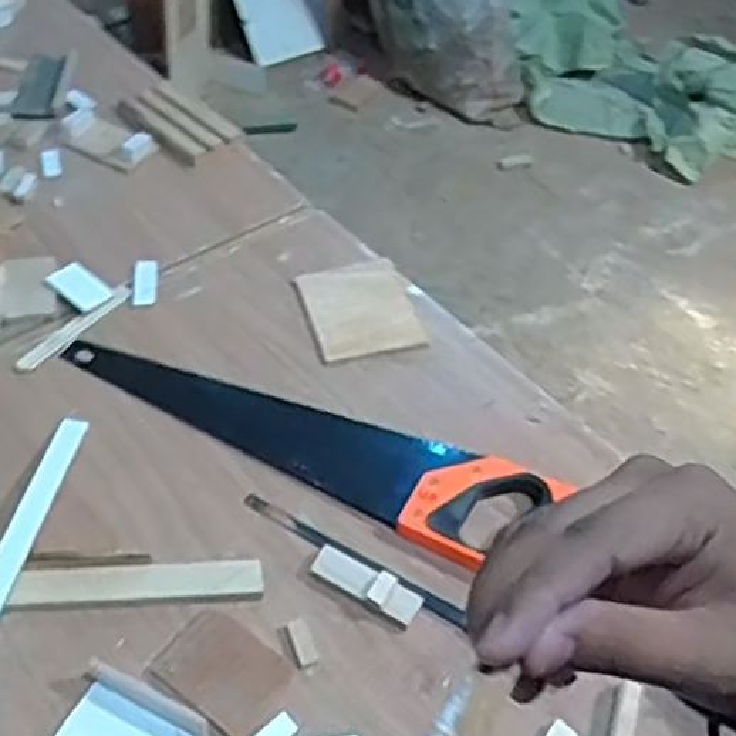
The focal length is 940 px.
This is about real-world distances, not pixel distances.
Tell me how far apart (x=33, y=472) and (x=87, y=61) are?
31.15 inches

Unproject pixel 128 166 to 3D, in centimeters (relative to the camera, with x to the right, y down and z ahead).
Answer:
(-30.6, -25.7, 118.7)

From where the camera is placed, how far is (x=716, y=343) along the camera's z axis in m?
2.117

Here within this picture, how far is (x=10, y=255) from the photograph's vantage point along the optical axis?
1.040 m

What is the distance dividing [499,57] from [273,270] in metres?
1.933

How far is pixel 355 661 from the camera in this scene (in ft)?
2.528

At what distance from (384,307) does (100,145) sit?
46.1cm

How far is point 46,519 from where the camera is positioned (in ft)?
2.626

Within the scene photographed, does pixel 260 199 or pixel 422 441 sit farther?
pixel 260 199

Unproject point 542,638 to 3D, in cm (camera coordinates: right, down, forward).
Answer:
(4.9, 7.6, 27.0)

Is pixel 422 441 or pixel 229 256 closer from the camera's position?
pixel 422 441

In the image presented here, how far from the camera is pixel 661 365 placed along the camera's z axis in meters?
2.071

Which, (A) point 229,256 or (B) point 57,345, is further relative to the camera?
(A) point 229,256

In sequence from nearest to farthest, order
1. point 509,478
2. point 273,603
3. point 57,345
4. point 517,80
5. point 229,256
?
point 273,603 < point 509,478 < point 57,345 < point 229,256 < point 517,80

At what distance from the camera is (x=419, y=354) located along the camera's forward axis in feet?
3.291

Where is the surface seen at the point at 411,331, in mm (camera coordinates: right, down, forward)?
(47, -40, 1019)

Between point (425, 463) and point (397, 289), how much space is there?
9.62 inches

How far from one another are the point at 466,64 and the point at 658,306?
998 mm

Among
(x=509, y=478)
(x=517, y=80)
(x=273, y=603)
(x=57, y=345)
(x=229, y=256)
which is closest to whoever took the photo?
(x=273, y=603)

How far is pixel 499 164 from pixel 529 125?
0.165 meters

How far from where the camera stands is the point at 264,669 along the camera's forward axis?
2.461 feet

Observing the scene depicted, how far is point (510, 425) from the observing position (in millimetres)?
947

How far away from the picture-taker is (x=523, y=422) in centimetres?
94.8
